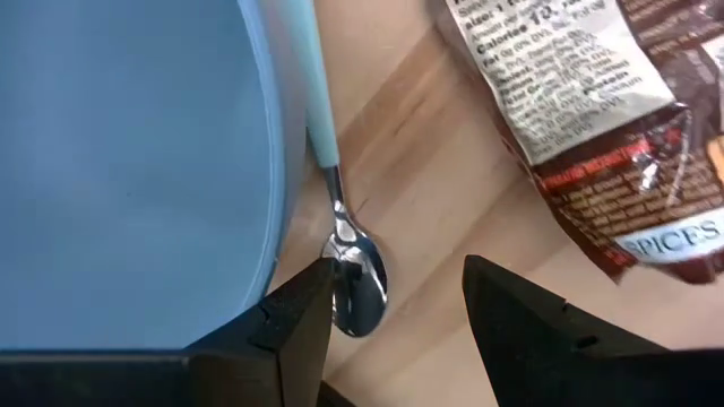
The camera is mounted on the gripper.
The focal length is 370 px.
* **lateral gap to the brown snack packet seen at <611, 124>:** 5.6 centimetres to the right
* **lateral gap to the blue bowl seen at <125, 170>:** 10.3 centimetres to the left
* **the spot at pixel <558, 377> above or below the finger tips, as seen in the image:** below
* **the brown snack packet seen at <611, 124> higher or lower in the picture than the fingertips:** higher
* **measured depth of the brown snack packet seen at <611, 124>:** 9.7 centimetres
